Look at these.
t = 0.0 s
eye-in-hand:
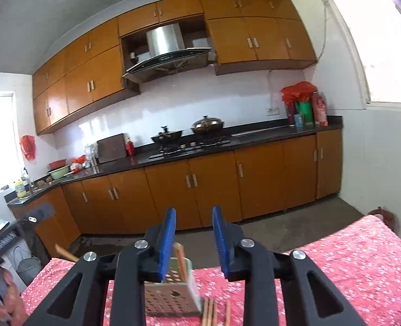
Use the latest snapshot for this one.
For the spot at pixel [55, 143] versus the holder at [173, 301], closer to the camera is the holder at [173, 301].
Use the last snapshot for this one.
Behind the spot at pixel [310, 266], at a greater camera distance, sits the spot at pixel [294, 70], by 1.58 metres.
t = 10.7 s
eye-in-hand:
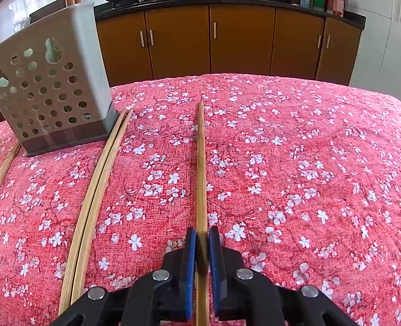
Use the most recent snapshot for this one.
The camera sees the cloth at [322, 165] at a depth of 0.17 metres.
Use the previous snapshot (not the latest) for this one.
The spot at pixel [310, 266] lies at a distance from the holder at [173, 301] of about 0.28 metres.
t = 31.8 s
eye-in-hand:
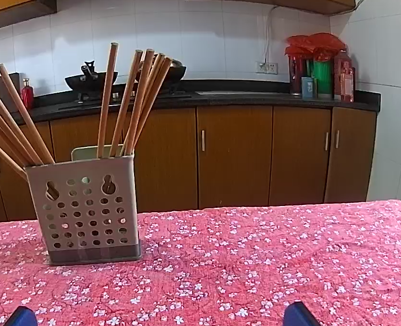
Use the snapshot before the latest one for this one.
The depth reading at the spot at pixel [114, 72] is 1.20 metres.
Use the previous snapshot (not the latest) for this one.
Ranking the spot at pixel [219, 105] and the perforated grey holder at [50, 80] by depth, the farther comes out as the spot at pixel [219, 105].
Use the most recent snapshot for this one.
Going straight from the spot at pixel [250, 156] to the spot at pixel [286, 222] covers 1.13 metres.
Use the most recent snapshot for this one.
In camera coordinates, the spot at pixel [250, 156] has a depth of 1.58 metres.
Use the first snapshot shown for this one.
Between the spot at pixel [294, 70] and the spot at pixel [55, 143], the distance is 3.45 metres.
